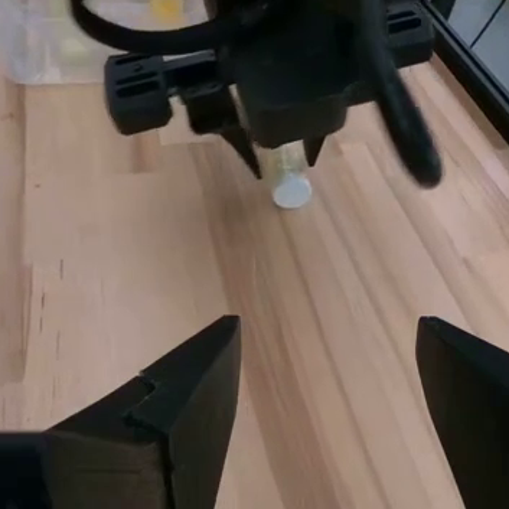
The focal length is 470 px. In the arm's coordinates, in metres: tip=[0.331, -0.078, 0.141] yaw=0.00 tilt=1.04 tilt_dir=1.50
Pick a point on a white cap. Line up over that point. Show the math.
White cap: pixel (291, 192)
Going straight down, the gripper lands at: (271, 486)
Gap right in the picture ≈ 0.007 m
Gap up in the picture ≈ 0.194 m
Picture right, in the arm's axes = (cos(yaw), sin(yaw)) = (cos(0.00), sin(0.00)) = (1.000, 0.000)
Picture up, in the arm's axes = (-sin(yaw), cos(yaw)) = (0.000, 1.000)
Move = gap right · picture right + gap up · picture up = 0.007 · (1.000, 0.000) + 0.194 · (0.000, 1.000) = (0.007, 0.194) m
New position = tip + move = (0.331, -0.078) + (0.007, 0.194) = (0.338, 0.116) m
Length of the move = √(0.007² + 0.194²) = 0.194 m
Lined up before the move (within 0.02 m)? 0.194 ≥ 0.02, so no
